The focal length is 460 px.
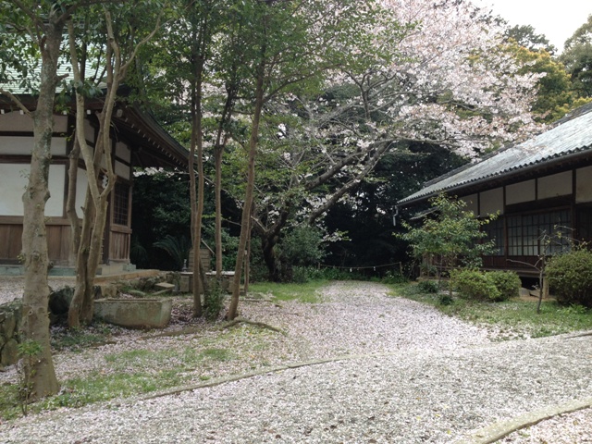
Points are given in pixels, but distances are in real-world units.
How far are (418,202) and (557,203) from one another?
556cm

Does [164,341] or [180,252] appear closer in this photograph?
[164,341]

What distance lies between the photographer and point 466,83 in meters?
13.8

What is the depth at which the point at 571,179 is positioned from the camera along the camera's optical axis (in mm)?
10008

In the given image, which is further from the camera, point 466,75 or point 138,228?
point 138,228

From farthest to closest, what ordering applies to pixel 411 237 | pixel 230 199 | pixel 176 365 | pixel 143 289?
pixel 230 199, pixel 411 237, pixel 143 289, pixel 176 365

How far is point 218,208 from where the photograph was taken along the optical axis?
8.23 metres

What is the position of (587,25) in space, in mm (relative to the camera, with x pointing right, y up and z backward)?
(14082, 9484, -22312)

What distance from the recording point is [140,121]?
316 inches

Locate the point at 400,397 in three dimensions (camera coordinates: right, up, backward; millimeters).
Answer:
(852, -1423, -3754)

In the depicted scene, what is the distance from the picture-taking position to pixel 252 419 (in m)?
3.33

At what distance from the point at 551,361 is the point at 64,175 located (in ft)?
26.4

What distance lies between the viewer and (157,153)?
435 inches

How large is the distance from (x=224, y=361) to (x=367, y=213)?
17872mm

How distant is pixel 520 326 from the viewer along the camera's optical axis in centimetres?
712

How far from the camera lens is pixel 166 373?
4.66 m

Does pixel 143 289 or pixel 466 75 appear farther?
pixel 466 75

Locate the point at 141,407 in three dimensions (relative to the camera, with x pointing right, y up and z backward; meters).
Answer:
(-1.23, -1.49, -3.71)

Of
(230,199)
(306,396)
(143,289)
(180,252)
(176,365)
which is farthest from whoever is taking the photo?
(230,199)

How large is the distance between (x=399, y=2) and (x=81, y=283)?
12054 millimetres

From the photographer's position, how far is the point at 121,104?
715 centimetres

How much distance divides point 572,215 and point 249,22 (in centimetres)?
789

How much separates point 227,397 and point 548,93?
2044cm
